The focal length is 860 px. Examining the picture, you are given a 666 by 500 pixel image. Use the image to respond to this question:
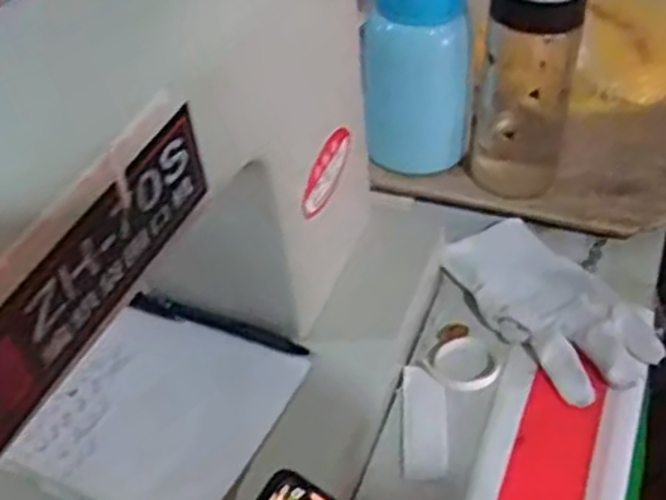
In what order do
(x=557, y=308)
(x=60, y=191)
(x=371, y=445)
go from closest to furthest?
(x=60, y=191), (x=371, y=445), (x=557, y=308)

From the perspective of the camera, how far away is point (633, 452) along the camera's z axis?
0.521 metres

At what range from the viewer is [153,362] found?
51.3 centimetres

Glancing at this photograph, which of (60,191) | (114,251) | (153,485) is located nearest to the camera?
(60,191)

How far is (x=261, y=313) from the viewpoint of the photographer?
522mm

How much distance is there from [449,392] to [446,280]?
97 mm

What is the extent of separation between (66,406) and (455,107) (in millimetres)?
355

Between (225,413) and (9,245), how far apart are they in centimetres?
24.3

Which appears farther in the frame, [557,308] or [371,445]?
[557,308]

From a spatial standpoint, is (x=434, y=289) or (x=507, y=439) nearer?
(x=507, y=439)

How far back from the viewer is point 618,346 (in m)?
0.558

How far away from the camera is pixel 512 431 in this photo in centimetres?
53.2

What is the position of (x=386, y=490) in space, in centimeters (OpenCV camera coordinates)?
(3.2, 14.3, 50.1)

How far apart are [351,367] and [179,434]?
0.115m

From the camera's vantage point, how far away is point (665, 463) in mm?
1129

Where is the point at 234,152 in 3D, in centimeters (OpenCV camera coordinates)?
(-5.0, -5.0, 44.9)

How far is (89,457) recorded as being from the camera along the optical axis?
0.467m

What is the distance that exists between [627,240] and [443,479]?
25.4 cm

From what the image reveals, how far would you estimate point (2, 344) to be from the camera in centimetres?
27.1

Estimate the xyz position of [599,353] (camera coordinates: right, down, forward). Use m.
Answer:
(0.177, 0.069, 0.558)

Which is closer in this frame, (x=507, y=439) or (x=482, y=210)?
(x=507, y=439)

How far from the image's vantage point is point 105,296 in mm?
318

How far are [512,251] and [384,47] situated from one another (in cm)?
17.8
